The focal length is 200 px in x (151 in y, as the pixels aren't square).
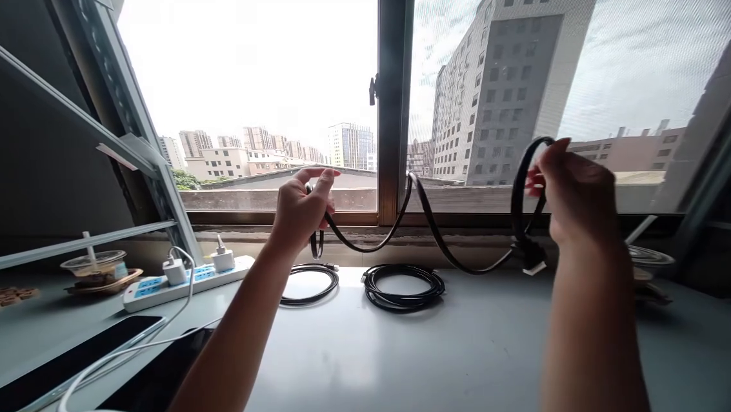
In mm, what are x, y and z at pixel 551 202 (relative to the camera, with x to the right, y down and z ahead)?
(163, -3, 183)

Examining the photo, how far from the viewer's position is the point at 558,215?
179mm

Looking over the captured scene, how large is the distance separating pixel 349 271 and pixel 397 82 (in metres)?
0.565

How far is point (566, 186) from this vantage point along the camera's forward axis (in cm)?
17.5

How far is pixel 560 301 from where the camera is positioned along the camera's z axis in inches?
6.82

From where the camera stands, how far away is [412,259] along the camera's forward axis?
53.0cm

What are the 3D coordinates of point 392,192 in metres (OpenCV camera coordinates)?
(0.067, -0.044, 0.516)

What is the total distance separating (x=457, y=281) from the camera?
421mm

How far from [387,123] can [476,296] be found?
1.677 ft

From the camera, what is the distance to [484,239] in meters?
0.537

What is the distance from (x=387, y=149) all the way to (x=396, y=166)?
0.180 feet

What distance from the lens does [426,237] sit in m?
0.532

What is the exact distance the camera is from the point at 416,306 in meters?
0.358

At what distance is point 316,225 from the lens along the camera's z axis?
0.191 m

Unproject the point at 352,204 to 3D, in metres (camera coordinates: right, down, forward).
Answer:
(-0.037, -0.004, 0.592)
